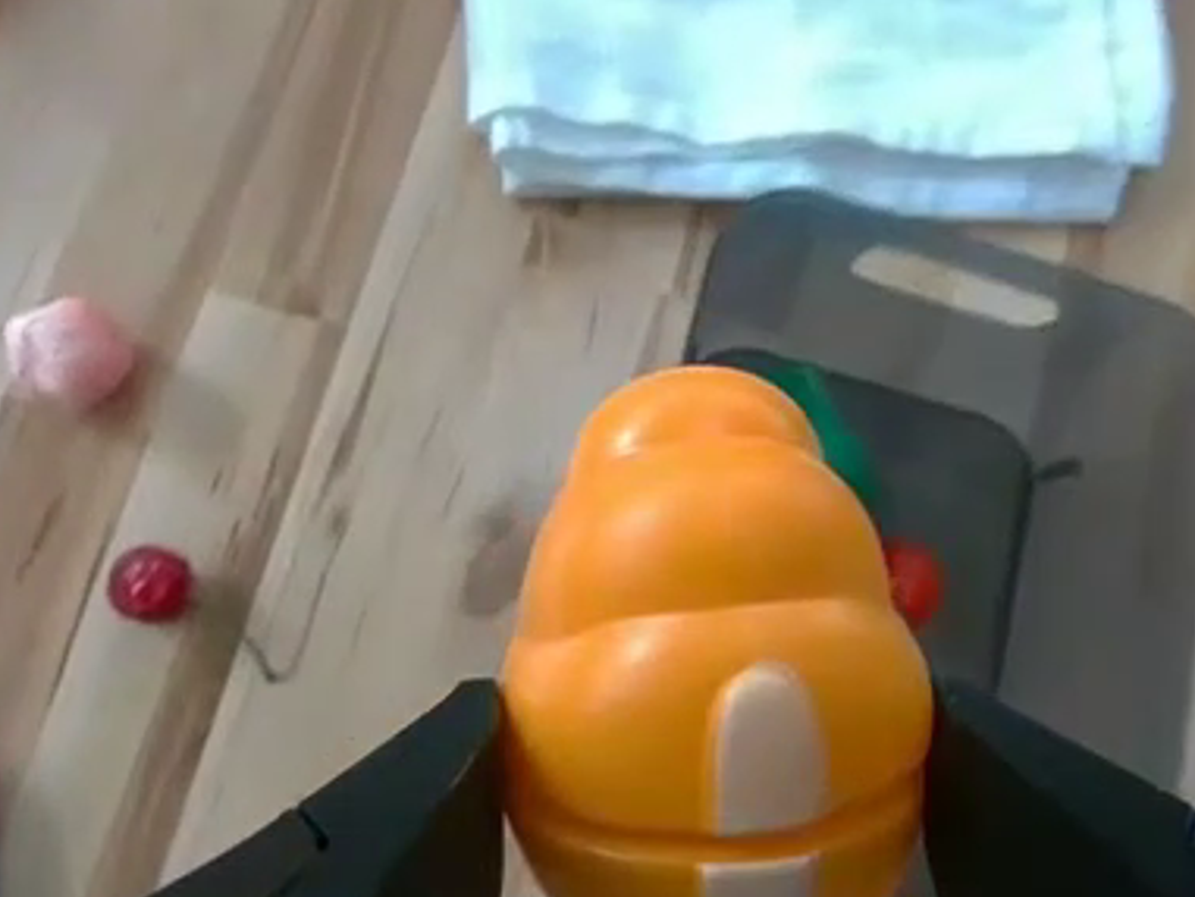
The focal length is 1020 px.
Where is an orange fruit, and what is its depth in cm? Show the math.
Pixel: (719, 738)
Edges: (509, 702), (929, 702)
Apparent span = 929 - 509 = 420 px
Actual span ≈ 3.9 cm
Depth = focal length × actual span / apparent span = 1020 × 3.9 / 420 = 9.5 cm
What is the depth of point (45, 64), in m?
0.318
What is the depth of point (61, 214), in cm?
31.0
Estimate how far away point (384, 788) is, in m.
0.078
